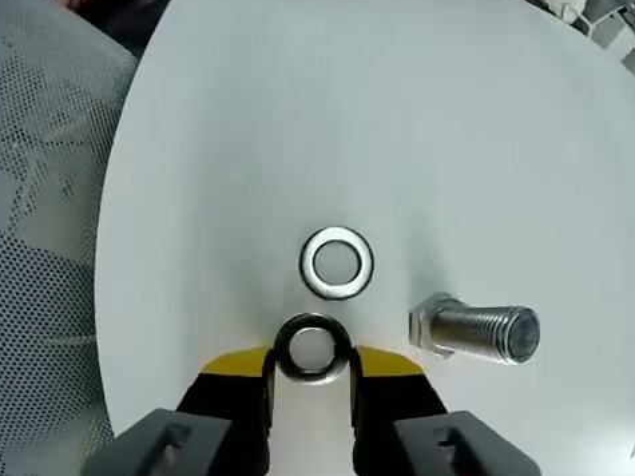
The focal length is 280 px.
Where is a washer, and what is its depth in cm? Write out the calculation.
Pixel: (332, 234)
Edges: (336, 226), (336, 300)
Size in pixels = 300 - 226 = 74 px
Physical size: about 3.7 cm
Depth = focal length * physical size / size in pixels = 280 * 3.7 / 74 = 14.0 cm
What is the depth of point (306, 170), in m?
0.153
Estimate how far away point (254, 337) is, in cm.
13.0
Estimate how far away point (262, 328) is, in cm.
13.1
